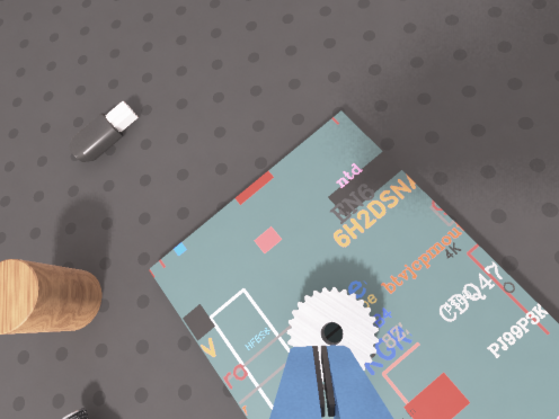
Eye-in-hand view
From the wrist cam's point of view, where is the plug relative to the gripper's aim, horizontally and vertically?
The horizontal and vertical correction to target the plug is 12.3 centimetres to the left and 3.8 centimetres up.
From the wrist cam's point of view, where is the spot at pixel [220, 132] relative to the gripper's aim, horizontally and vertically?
The horizontal and vertical correction to target the spot at pixel [220, 132] is 4.9 centimetres to the left and 3.8 centimetres up.
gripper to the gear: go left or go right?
Relative to my fingers, the gear is on my right.
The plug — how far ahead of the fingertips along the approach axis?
Ignoring sideways offset, the plug is ahead of the fingertips along the tool axis by 15.3 centimetres.
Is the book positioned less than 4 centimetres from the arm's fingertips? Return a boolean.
false
